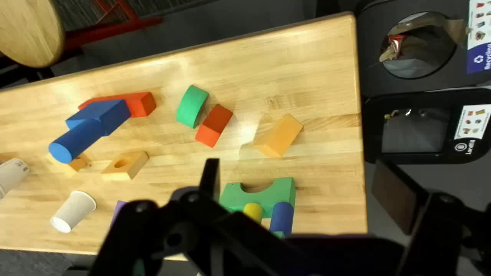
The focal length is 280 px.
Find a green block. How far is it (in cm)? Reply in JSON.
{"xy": [191, 104], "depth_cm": 50.1}
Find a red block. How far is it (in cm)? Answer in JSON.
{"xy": [210, 130], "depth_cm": 46.6}
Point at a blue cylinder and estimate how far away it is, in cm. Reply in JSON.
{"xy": [69, 146], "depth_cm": 40.0}
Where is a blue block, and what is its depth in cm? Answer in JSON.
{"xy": [109, 112], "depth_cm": 48.5}
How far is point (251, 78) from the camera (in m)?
0.48
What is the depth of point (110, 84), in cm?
55.2
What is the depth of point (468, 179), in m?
1.47
